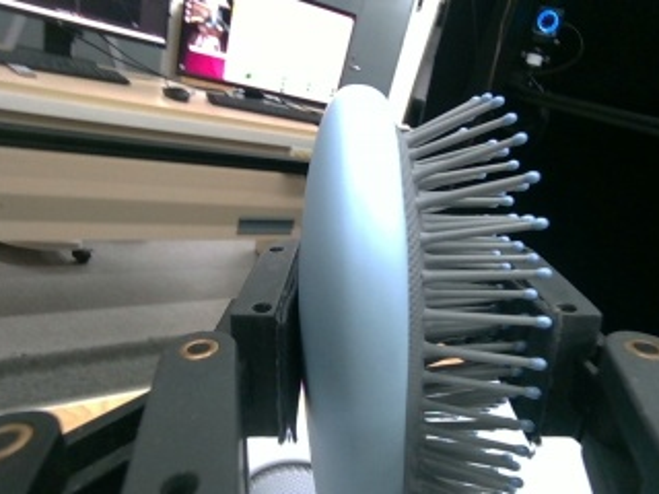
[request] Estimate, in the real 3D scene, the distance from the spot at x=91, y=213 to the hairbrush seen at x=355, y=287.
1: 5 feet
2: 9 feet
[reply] 1
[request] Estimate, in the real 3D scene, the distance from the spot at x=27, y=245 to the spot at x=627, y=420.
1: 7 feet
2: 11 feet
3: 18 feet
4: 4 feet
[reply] 1
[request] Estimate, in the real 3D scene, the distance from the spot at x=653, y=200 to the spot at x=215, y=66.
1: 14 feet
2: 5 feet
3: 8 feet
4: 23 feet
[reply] 2
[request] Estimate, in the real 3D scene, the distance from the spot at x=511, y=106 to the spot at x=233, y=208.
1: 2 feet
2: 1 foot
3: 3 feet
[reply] 3
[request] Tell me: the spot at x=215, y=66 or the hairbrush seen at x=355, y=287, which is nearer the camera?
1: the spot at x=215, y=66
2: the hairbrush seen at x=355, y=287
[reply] 2
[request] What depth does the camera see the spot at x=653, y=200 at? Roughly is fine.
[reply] 4 feet
